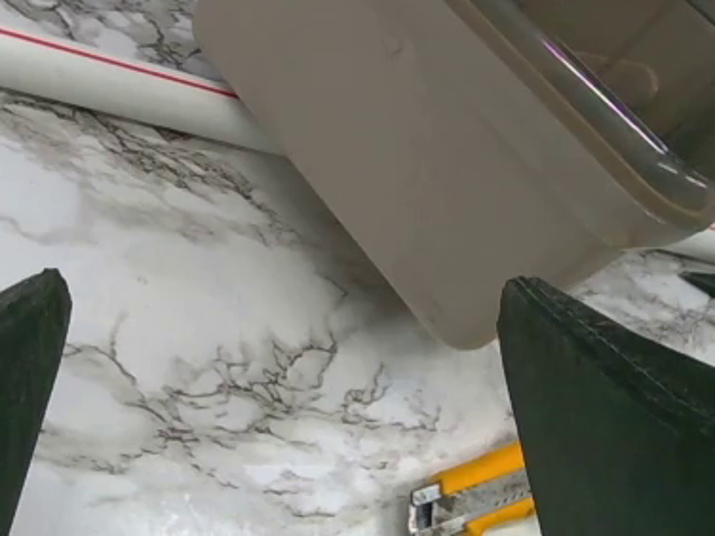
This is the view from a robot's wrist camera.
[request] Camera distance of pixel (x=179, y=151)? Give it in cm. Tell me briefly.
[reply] About 32.0 cm.
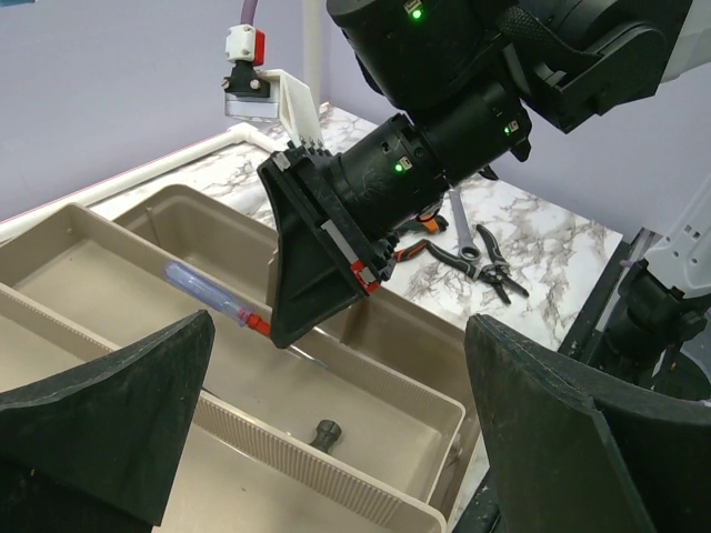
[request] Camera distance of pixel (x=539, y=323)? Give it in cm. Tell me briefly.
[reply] About 60.1 cm.
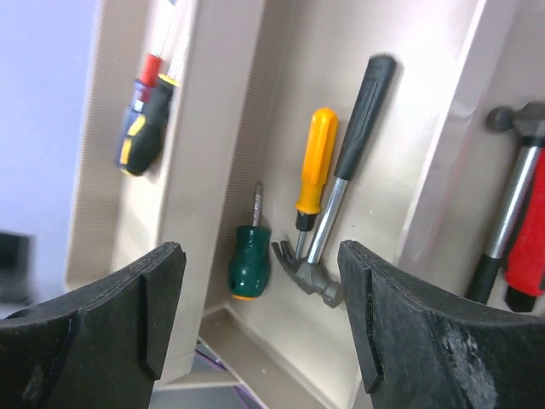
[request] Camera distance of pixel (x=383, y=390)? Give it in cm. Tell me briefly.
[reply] About 9.4 cm.
